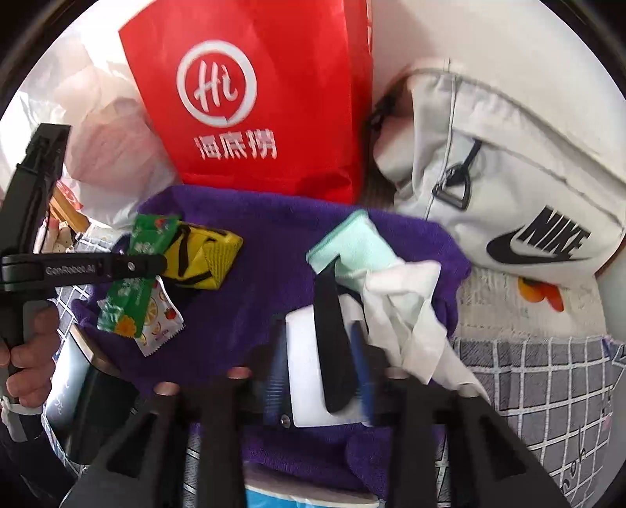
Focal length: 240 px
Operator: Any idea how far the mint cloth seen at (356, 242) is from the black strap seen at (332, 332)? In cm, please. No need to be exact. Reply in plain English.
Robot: Just about 8 centimeters.
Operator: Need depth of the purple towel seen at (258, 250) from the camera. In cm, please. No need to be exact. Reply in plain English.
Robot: The depth is 23 centimeters.
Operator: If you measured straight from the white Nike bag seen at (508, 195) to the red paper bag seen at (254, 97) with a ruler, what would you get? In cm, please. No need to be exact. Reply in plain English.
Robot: About 22 centimeters, straight-line.
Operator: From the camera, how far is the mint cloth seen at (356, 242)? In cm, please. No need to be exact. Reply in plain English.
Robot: The mint cloth seen at (356, 242) sits about 19 centimeters away.
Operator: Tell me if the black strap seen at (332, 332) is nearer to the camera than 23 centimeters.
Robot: yes
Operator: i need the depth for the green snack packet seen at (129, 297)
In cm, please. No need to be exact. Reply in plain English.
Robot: The green snack packet seen at (129, 297) sits about 14 centimeters away.
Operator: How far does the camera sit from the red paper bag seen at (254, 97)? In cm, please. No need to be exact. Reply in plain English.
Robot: 15 centimeters from the camera.
